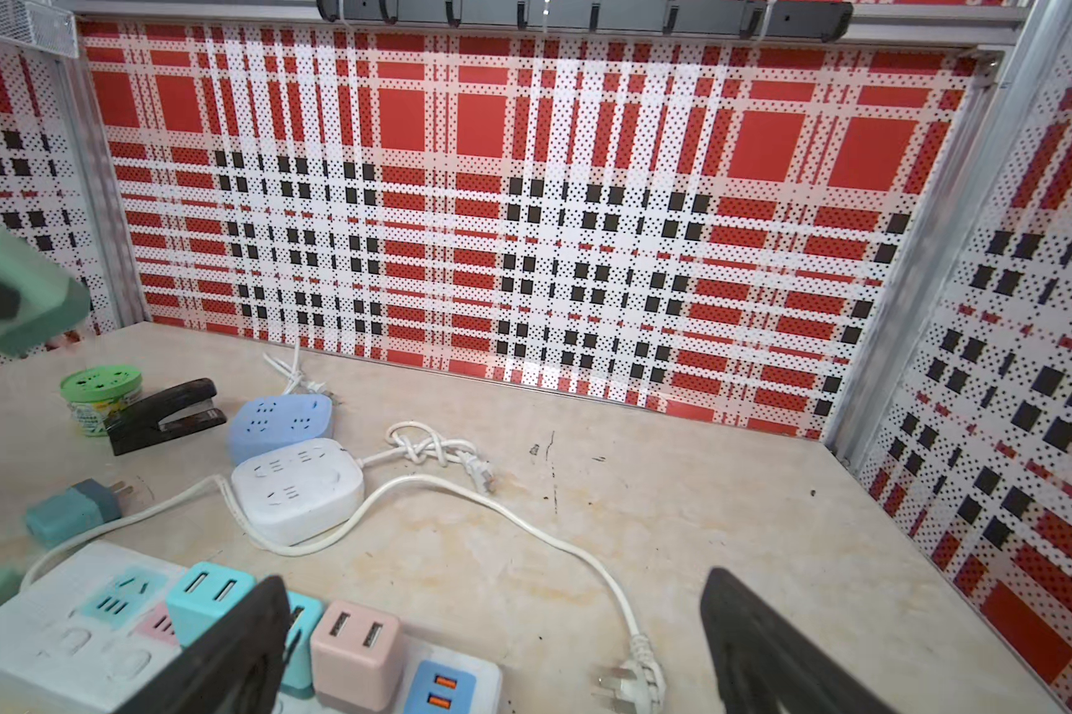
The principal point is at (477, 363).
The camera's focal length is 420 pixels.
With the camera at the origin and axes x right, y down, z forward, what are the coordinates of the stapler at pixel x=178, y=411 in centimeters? (-34.4, 5.1, 46.0)
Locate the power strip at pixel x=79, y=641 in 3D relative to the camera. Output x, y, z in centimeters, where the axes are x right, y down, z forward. (-23.3, 14.9, 23.6)
